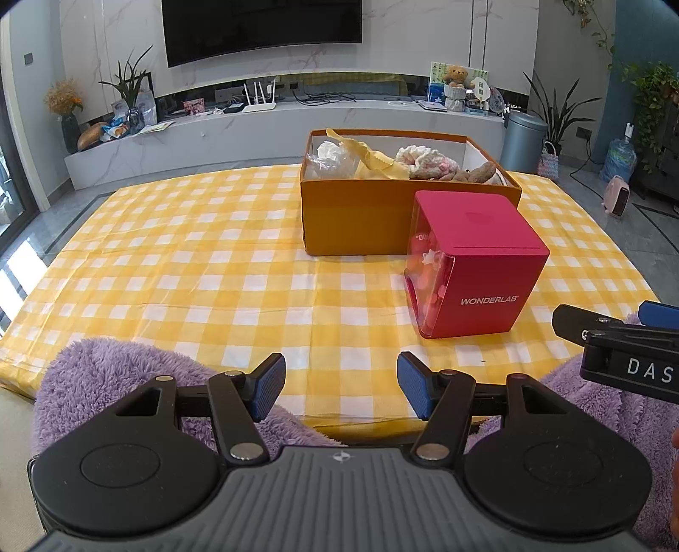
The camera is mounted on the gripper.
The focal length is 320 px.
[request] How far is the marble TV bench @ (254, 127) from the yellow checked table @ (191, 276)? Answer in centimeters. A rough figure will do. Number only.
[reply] 150
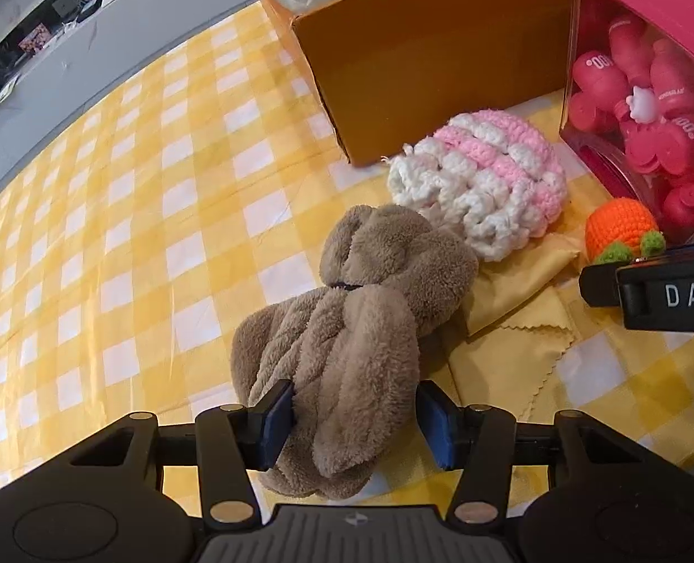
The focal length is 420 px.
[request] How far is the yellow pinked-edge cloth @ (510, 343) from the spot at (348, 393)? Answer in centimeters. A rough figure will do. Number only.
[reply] 10
